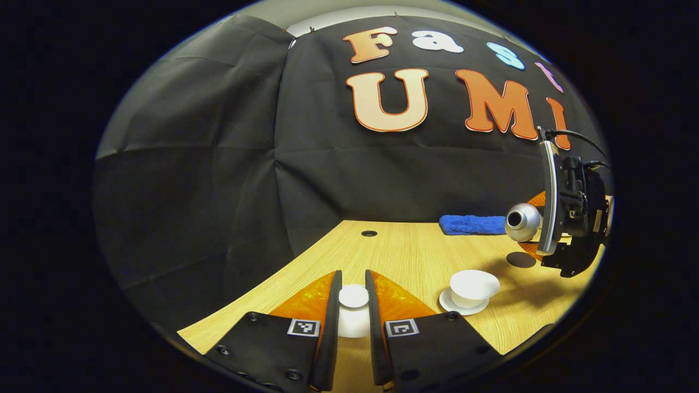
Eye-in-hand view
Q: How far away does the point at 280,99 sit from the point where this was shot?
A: It's 596 millimeters away.
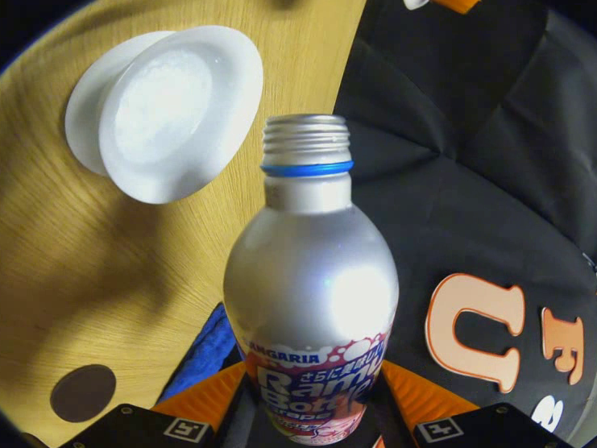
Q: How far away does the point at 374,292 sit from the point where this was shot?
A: It's 72 millimeters away.
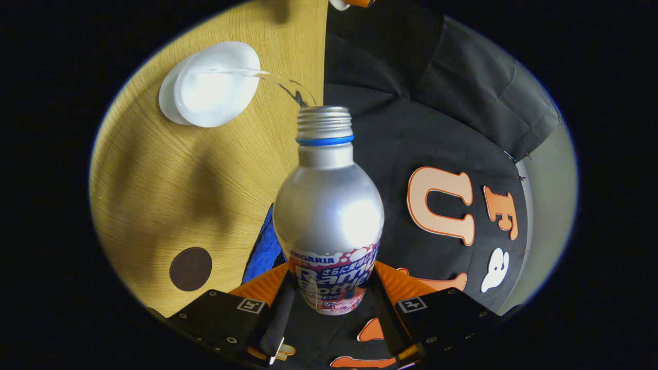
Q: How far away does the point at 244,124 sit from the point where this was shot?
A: It's 232 millimeters away.
